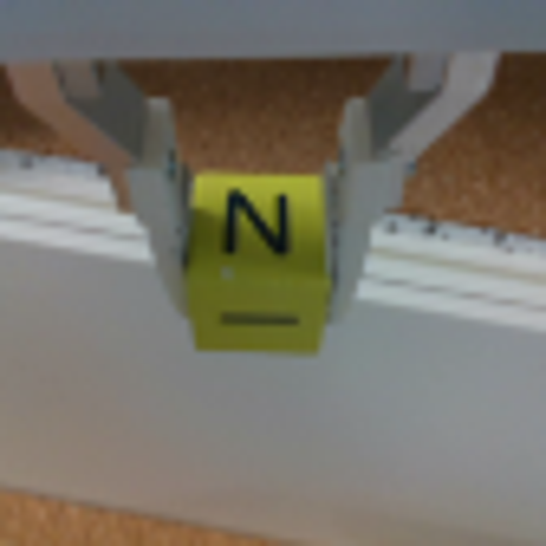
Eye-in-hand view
Relative to pixel 471,399, how far back does pixel 81,399 sit? Roughly is fine.
53 millimetres

What is the direct line distance between pixel 471,399 and pixel 204,438? Roughly is fine.
153 millimetres

Pixel 497,516 vs pixel 185,133: is the first one farther from the camera? (yes/no)
yes

